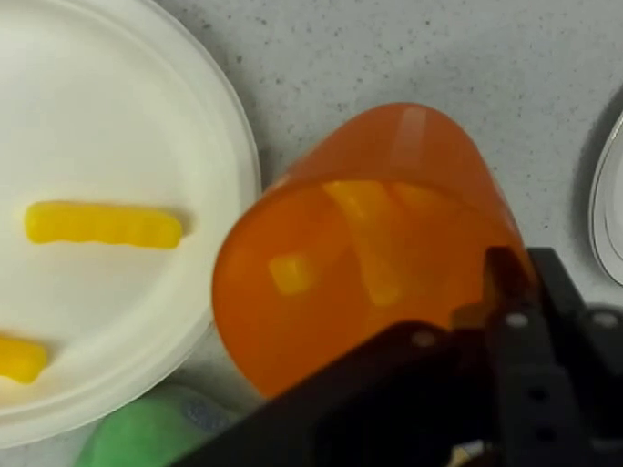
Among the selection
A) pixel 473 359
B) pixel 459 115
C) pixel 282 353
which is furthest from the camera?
pixel 459 115

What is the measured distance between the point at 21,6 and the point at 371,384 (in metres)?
0.174

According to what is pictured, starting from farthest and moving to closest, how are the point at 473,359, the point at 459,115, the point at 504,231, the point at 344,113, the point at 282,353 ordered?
the point at 459,115
the point at 344,113
the point at 282,353
the point at 504,231
the point at 473,359

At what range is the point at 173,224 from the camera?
26.7 centimetres

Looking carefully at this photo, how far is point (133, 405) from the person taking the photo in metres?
0.288

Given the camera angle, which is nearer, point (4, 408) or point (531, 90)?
point (4, 408)

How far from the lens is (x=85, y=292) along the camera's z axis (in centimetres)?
27.2

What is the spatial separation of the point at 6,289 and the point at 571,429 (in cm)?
22.4

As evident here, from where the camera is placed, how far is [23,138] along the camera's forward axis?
0.240 meters

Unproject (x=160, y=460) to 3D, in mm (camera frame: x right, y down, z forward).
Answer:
(-56, 86, 265)

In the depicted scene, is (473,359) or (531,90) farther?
(531,90)

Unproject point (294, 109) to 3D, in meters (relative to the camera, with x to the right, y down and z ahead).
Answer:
(-0.007, -0.052, 0.283)

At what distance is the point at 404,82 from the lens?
0.299m

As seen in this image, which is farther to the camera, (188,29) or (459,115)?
(459,115)

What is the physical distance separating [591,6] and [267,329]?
0.257m

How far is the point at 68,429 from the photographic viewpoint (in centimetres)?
27.7

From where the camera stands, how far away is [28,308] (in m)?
0.265

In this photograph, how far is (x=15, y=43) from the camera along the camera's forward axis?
0.740ft

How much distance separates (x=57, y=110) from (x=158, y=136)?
0.035 m

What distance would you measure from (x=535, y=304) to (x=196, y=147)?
16.6cm

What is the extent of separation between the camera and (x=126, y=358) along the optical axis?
28.1 cm

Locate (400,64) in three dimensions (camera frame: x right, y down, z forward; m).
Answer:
(0.040, -0.076, 0.295)

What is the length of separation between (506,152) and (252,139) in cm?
14.8
